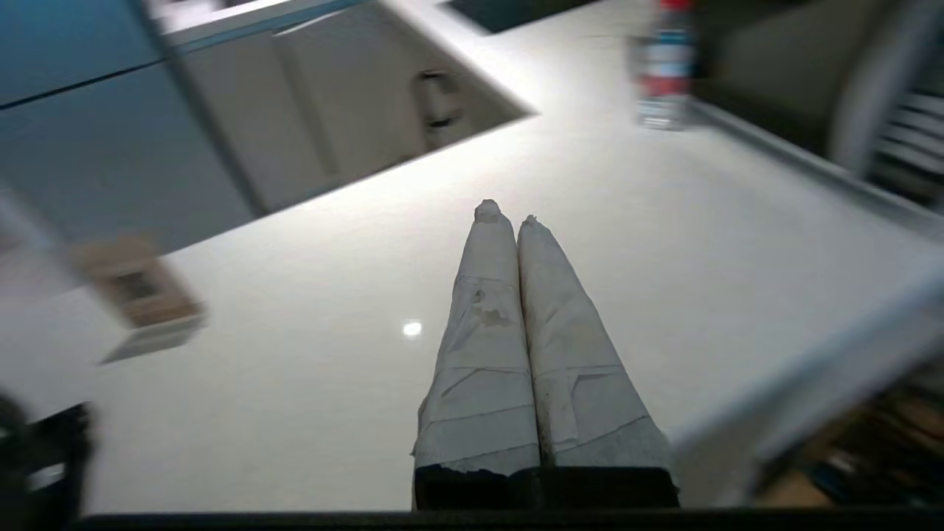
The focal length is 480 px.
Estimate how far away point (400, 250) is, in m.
0.68
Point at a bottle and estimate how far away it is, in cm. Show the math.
Location: (670, 46)
Edges: (643, 61), (691, 66)
Apparent size = √((691 − 643)² + (66 − 61)²) = 48 px
Physical size ≈ 7.8 cm
Depth = focal length × physical size / apparent size = 480 × 7.8 / 48 = 78.0 cm
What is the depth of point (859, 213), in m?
0.64
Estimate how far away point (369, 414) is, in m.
0.51
